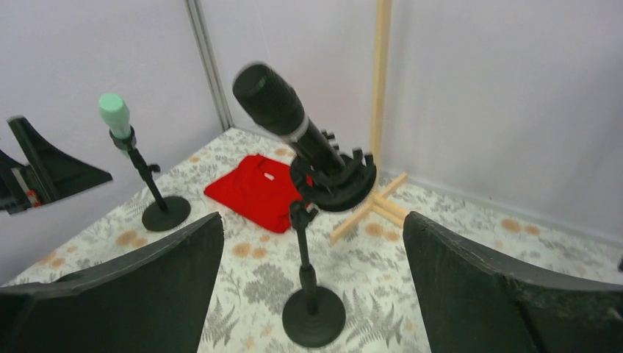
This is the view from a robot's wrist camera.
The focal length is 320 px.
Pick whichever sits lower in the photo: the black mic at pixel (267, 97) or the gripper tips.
the gripper tips
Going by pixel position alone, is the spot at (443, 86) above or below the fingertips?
above
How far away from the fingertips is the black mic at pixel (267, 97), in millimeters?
136
